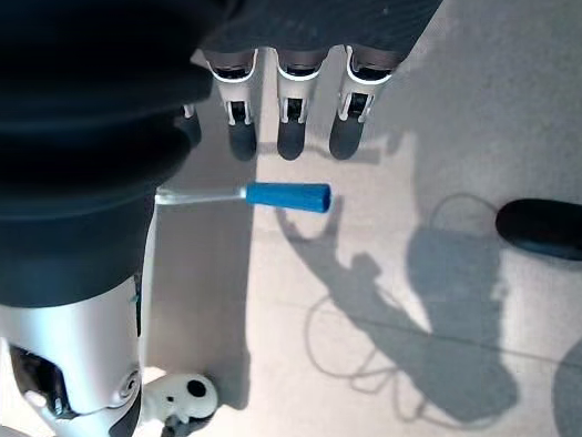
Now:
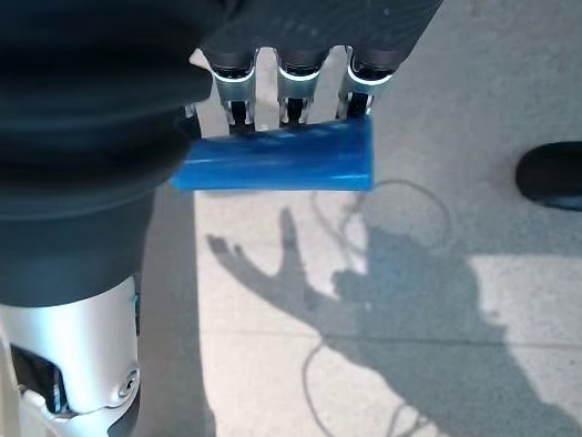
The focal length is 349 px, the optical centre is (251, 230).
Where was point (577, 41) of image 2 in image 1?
[566, 117]
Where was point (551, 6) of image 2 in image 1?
[550, 86]
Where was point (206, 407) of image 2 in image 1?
[245, 350]
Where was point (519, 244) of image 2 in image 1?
[490, 270]
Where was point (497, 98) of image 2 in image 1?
[491, 156]
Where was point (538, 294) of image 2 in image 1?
[498, 309]
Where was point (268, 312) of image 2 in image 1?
[296, 290]
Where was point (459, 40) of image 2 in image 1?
[469, 108]
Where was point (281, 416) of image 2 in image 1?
[296, 363]
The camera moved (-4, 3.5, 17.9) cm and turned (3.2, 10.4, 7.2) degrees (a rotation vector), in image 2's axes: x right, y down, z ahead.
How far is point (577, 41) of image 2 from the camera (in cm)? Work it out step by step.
In image 1: (566, 117)
Lens distortion: small
Corrected for the turn = (566, 117) rotated by (-3.2, -10.4, -7.2) degrees = (450, 121)
Disparity in x = 450 - 577 = -127 px
Pixels from centre = 450 - 251 = 199 px
Depth = (focal length * move right - pixels from centre * move ahead) / disparity = (349 * (-4) - 199 * 17.9) / (-127) = (-1396 - 3562.1) / (-127) = -4958.1 / (-127) = 39.0 cm
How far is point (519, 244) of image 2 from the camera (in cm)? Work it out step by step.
In image 1: (490, 270)
Lens distortion: small
Corrected for the turn = (490, 270) rotated by (-3.2, -10.4, -7.2) degrees = (411, 261)
Disparity in x = 411 - 519 = -108 px
Pixels from centre = 411 - 251 = 160 px
Depth = (focal length * move right - pixels from centre * move ahead) / disparity = (349 * (-4) - 160 * 17.9) / (-108) = (-1396 - 2864) / (-108) = -4260 / (-108) = 39.4 cm
